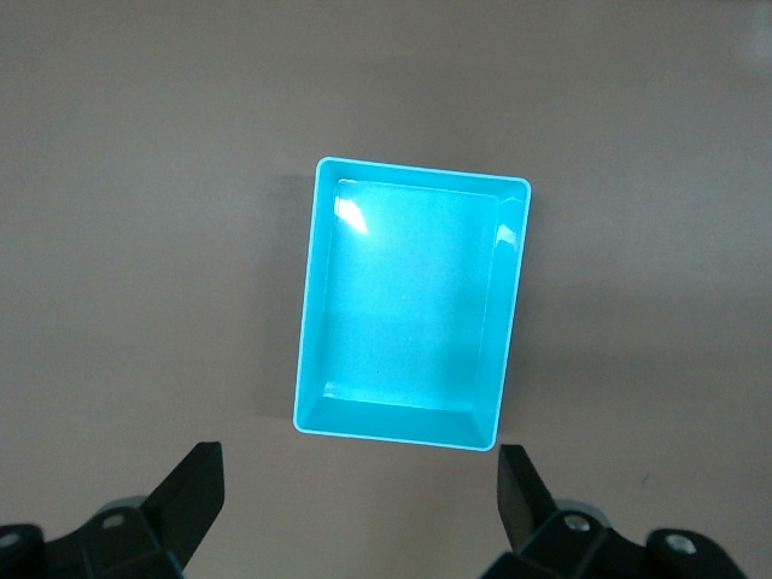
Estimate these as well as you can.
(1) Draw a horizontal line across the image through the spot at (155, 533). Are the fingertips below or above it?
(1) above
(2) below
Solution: 1
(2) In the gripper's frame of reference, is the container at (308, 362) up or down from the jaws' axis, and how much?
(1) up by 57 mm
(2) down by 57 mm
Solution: 2
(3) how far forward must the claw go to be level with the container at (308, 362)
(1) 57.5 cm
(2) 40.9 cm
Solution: 2
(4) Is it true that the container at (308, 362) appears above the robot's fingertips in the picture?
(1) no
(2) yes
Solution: 2
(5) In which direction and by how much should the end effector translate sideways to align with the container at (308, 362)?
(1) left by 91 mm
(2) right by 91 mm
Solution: 1
